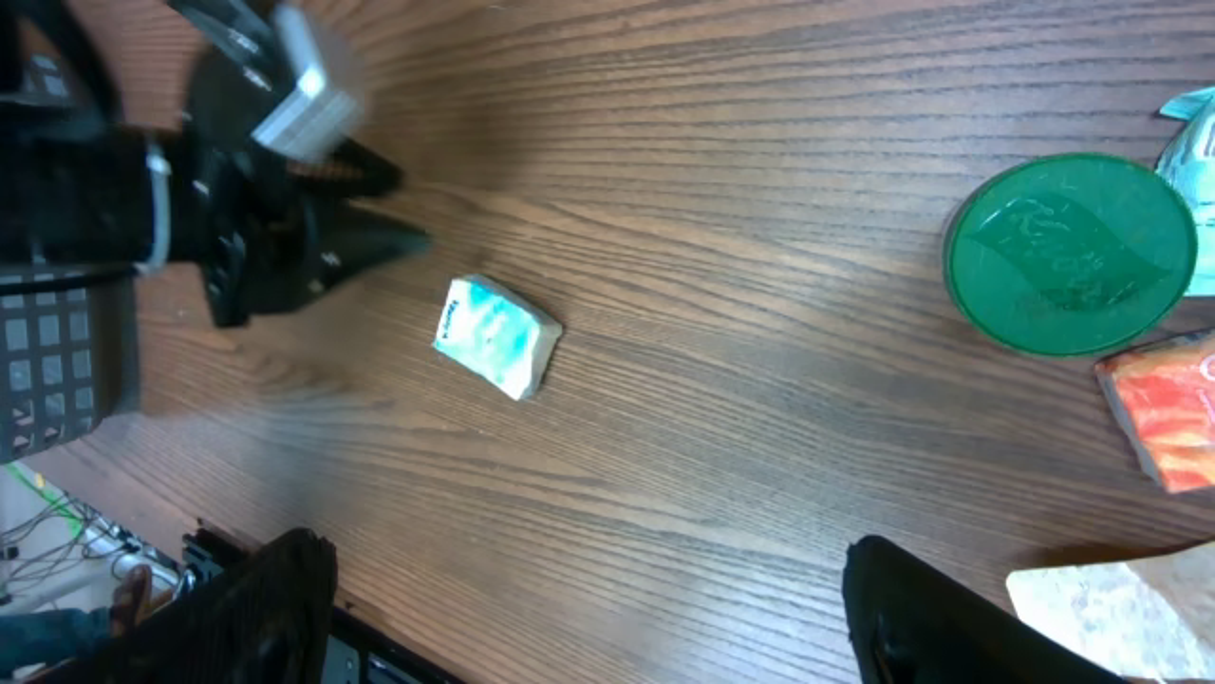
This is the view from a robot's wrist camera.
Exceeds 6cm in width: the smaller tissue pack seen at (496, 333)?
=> yes
